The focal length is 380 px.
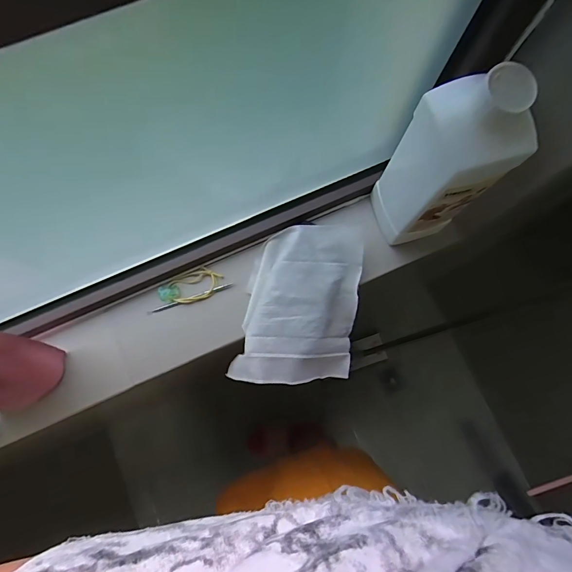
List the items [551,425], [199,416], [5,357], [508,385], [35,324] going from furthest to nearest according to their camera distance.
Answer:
[199,416] > [508,385] > [551,425] > [35,324] > [5,357]

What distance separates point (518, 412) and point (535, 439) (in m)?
0.090

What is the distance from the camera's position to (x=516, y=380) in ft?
3.697

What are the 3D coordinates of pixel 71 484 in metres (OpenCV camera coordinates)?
(-0.669, 0.619, 1.200)

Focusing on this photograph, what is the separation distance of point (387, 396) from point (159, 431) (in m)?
0.838

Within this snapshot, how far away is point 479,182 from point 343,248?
170mm

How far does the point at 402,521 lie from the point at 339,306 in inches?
13.91

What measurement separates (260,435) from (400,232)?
40.48 inches

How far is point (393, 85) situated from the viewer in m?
0.437

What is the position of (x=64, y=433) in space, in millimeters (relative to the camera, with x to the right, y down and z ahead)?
(-711, 474, 1236)

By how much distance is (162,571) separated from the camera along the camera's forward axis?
156mm

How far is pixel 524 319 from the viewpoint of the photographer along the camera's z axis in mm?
938

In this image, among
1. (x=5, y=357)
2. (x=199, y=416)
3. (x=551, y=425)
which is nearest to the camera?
(x=5, y=357)

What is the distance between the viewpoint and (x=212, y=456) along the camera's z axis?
4.276ft

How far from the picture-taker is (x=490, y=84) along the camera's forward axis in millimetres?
276

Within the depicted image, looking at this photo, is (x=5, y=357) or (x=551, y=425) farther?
(x=551, y=425)

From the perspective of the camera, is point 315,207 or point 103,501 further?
point 103,501

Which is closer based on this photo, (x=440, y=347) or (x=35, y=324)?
(x=35, y=324)

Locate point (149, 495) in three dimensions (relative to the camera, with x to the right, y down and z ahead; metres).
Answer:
(-0.449, 0.689, 1.263)

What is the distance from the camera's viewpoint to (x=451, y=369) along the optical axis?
1331mm

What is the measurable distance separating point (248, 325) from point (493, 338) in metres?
0.931

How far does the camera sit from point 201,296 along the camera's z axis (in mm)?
475

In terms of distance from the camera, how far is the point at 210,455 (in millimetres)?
1304
